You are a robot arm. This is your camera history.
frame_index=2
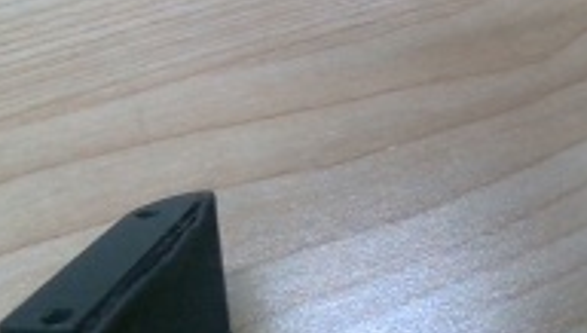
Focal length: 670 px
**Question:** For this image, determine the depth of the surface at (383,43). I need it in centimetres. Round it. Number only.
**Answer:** 13

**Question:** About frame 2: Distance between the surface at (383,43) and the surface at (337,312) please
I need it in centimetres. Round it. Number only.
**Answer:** 5

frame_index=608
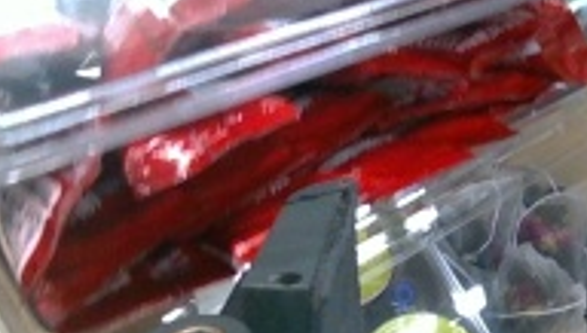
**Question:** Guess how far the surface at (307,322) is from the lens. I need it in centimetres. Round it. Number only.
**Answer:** 8

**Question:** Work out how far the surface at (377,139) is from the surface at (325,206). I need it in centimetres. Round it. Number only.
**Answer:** 4

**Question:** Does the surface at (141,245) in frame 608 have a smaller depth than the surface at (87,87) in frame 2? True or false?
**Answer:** true

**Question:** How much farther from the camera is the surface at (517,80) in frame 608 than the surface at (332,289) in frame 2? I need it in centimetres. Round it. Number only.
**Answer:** 4

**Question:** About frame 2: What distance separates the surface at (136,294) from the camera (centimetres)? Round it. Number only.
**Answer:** 7

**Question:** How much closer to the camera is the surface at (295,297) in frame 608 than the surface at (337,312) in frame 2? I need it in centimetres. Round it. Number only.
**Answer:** 3

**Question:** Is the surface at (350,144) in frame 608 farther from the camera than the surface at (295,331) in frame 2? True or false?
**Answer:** true

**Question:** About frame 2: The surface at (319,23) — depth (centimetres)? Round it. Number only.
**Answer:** 14

